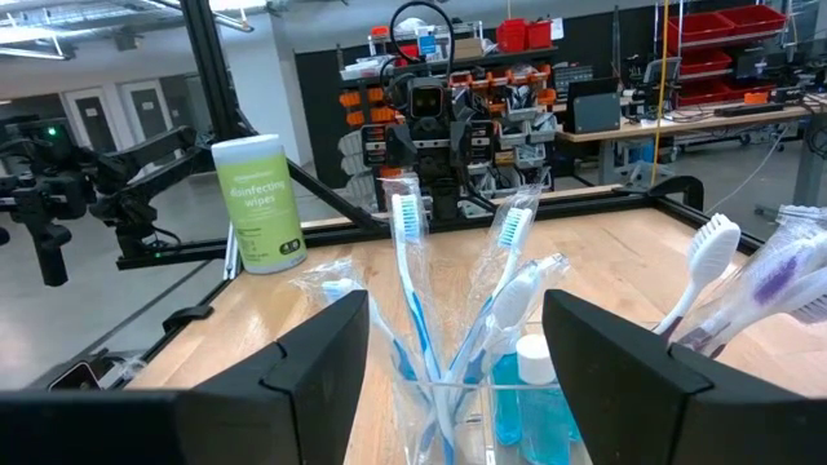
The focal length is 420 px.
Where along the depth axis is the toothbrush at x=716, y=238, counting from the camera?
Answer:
0.178 m
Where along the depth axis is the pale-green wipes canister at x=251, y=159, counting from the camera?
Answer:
0.613 m
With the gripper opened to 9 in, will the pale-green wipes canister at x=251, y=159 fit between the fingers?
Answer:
yes
